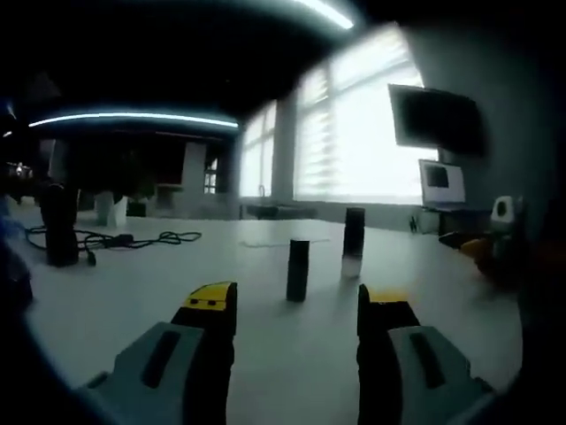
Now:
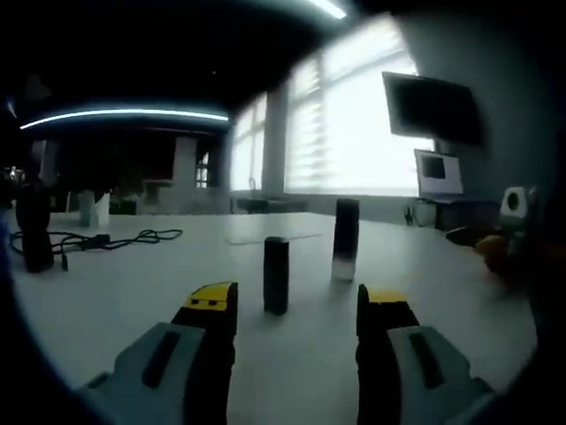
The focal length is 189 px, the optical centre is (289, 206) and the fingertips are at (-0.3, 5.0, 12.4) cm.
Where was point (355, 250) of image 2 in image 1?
[361, 252]
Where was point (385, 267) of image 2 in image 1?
[390, 272]
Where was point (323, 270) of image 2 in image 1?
[330, 273]
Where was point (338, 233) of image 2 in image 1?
[347, 237]
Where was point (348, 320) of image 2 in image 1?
[350, 319]
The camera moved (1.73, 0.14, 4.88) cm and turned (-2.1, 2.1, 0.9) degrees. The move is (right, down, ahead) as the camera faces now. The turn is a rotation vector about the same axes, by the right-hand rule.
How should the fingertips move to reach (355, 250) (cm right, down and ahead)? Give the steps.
Same point in image 1: (361, 252)
Lens distortion: small
Corrected for the turn = (361, 252) rotated by (2.1, -2.1, -0.9) degrees = (353, 243)
Shift in y = 243 − 250 = -7 px, too small to triangulate
Estimated depth ≈ 25.8 cm
Right of the camera ≈ 9.6 cm
Down from the camera ≈ 6.4 cm
Offset = (right, down, depth) − fingertips = (9.6, 6.4, 25.8) − (-0.3, 5.0, 12.4) = (9.9, 1.4, 13.4) cm
Would the fingertips close on that exact spot? no
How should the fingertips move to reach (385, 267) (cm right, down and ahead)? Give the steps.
Same point in image 1: (390, 272)
Lens distortion: too large to triangulate
Estimated depth ≈ 30.4 cm
Right of the camera ≈ 17.7 cm
Down from the camera ≈ 11.4 cm
Offset = (right, down, depth) − fingertips = (17.7, 11.4, 30.4) − (-0.3, 5.0, 12.4) = (18.0, 6.4, 18.0) cm
Would the fingertips close on that exact spot? no
